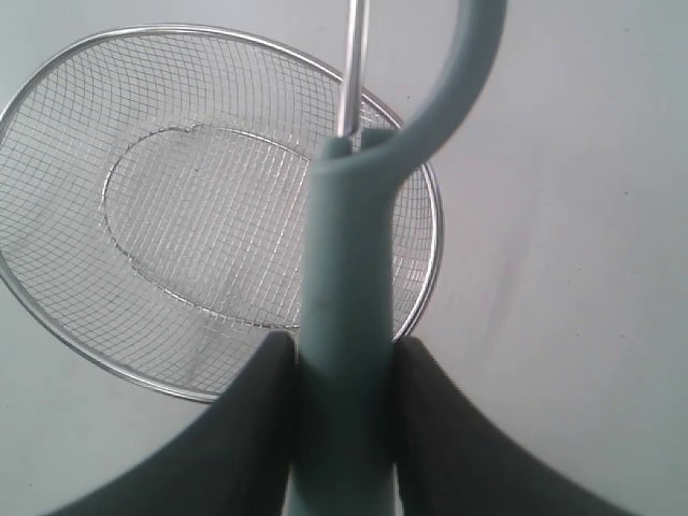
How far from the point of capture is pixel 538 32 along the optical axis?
0.354 metres

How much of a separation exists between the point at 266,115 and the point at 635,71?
243 mm

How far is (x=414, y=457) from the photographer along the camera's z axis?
8.7 cm

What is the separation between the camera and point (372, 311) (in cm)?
10.3

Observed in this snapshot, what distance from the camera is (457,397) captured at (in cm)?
9.0

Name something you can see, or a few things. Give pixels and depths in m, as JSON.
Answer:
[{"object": "peeler", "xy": [344, 324], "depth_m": 0.101}]

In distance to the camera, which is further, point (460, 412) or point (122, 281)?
point (122, 281)

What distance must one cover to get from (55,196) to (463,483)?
407 mm

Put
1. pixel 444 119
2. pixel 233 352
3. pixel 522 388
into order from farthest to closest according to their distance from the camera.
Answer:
pixel 233 352
pixel 522 388
pixel 444 119

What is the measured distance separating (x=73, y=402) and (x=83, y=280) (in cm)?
8.7

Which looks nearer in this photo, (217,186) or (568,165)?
(568,165)

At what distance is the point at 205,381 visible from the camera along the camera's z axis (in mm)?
361

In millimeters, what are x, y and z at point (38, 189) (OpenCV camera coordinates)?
(-223, -32, 391)

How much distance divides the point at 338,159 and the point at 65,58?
13.51 inches

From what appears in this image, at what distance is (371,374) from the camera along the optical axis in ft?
0.333

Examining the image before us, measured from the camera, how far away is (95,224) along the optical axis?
399 mm

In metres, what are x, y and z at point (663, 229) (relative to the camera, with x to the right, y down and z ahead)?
(0.188, -0.003, 0.314)

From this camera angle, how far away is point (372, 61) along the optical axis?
1.237ft
